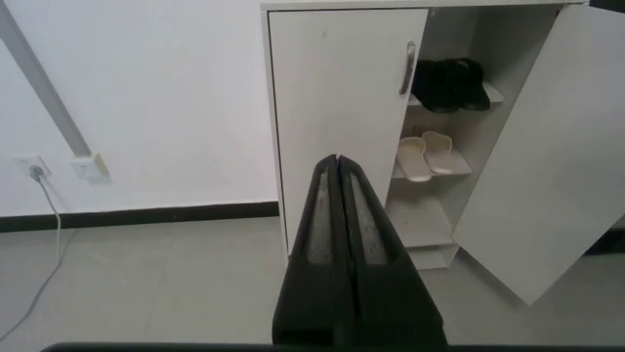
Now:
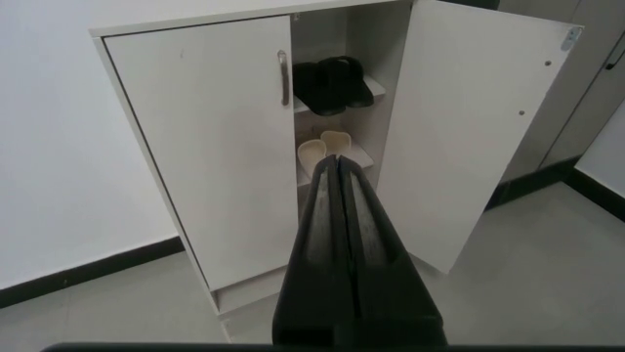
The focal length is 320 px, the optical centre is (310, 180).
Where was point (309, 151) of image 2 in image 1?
[407, 147]
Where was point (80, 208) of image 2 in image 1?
[199, 159]
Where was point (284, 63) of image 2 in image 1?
[411, 54]
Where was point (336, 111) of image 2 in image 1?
[448, 110]
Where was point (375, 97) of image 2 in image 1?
[491, 103]
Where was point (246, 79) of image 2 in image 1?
[374, 65]
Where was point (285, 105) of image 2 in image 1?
[402, 94]
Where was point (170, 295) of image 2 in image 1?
[251, 252]
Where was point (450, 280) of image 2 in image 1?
[530, 314]
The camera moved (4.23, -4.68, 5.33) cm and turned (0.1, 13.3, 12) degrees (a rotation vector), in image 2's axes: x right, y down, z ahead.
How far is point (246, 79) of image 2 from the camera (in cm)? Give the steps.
In image 1: (374, 65)
Lens distortion: small
Corrected for the turn = (374, 65) rotated by (-0.1, -13.3, -12) degrees = (275, 64)
Shift in x = 275 - 246 = 29 px
Pixels from centre = 275 - 310 = -35 px
Depth = (focal length · move right - pixels from centre · move ahead) / shift = (320 · 4.23 - (-35) · 5.33) / 29 = (1353.6 - (-186.55)) / 29 = 1540.15 / 29 = 53.1 cm
